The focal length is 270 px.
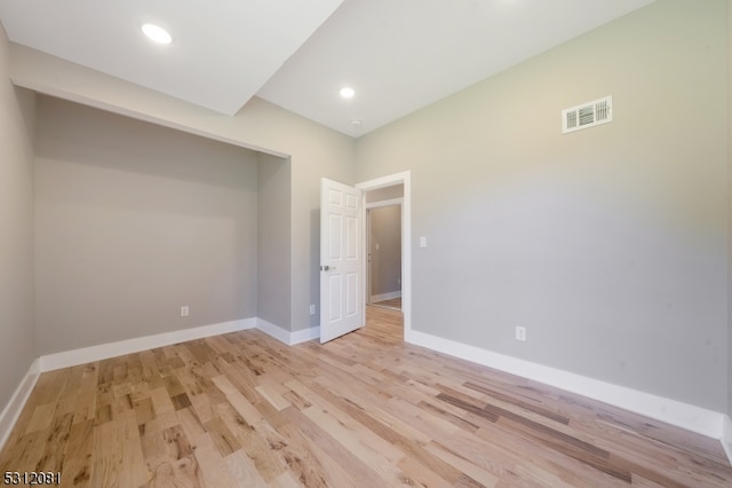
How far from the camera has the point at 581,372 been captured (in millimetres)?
2088

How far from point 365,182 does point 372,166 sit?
0.78 feet

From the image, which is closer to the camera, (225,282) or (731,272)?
(731,272)

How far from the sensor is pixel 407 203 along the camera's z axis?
3273mm

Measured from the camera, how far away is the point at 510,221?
2.46 meters

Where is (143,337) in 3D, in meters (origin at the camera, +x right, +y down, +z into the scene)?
(-2.45, 1.03, 2.97)

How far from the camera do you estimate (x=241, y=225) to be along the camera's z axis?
12.3 feet

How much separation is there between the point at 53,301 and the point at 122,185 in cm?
126

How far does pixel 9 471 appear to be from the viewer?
134 cm

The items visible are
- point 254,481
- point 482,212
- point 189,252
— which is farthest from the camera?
point 189,252

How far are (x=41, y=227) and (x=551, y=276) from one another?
14.8 ft

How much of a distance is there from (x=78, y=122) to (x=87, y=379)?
94.6 inches

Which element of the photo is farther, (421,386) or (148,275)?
(148,275)

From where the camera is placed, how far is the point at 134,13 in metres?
1.59

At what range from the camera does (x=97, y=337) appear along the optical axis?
8.93 feet

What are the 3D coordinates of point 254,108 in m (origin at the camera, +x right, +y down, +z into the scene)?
(-1.22, -1.48, 2.94)

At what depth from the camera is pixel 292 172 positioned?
326 cm

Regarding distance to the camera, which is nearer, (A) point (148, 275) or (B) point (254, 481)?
(B) point (254, 481)

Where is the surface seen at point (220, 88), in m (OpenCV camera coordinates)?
(-1.25, -1.33, 2.32)

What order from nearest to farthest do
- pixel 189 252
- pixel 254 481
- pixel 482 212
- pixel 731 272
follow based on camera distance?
pixel 254 481 → pixel 731 272 → pixel 482 212 → pixel 189 252

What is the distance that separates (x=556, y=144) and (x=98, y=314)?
456 centimetres

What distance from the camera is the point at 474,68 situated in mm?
2471

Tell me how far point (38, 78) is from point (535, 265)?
3.98 metres
